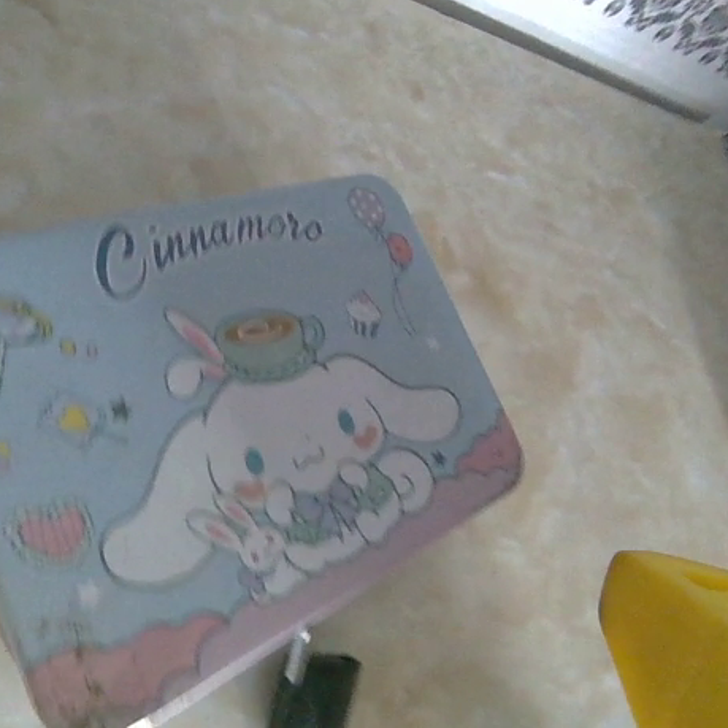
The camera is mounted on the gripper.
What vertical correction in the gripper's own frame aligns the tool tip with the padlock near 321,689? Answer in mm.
down: 136
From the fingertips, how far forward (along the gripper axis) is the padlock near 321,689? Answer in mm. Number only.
77
